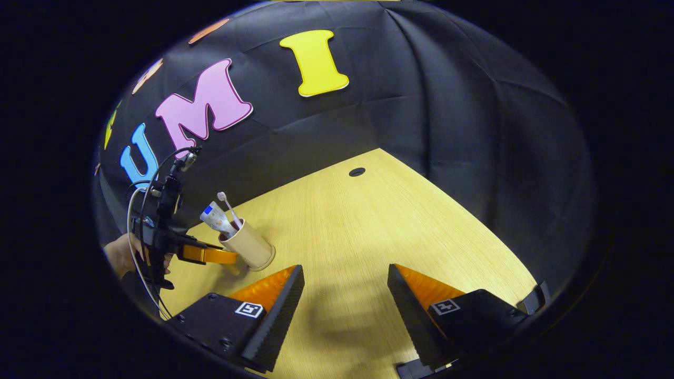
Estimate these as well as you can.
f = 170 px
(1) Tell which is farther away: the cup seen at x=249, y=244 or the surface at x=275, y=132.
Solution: The surface at x=275, y=132
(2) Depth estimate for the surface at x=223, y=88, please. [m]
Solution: 0.336 meters
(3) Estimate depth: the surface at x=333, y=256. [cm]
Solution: 27.3 centimeters
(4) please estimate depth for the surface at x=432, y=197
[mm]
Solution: 311 millimeters
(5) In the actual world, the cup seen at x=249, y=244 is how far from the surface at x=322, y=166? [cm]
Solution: 42.4 centimeters
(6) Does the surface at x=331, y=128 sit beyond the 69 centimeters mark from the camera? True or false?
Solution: False
